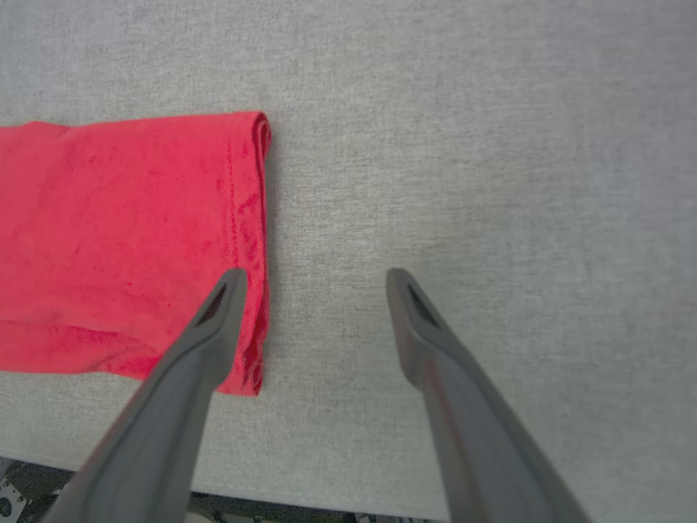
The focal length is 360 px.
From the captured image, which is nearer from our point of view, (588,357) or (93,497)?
(93,497)

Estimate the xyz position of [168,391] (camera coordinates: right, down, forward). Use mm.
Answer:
(-34, 25, 65)

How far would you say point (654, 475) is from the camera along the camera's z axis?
0.506 feet

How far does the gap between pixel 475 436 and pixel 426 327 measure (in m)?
0.03

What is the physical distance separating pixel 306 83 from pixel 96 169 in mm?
116

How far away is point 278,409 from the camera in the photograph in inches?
6.75

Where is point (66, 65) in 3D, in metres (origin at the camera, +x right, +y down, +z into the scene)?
(-0.164, -0.115, 0.187)

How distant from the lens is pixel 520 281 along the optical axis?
0.529 feet

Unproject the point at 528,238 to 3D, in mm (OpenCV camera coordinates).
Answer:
(77, -10, 162)

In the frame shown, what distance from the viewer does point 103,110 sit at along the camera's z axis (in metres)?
0.18

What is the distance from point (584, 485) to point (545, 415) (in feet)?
0.11

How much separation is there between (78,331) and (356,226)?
15.7cm

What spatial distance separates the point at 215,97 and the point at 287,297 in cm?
10.8

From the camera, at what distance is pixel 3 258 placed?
17.6 cm

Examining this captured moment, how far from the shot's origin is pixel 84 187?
17.0cm

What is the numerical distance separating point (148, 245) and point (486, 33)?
0.622 feet

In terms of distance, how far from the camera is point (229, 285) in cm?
9.2

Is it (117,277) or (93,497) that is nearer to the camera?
(93,497)

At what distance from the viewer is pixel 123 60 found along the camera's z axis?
0.18m

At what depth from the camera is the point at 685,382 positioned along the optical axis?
6.05 inches

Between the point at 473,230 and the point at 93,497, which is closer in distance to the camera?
the point at 93,497
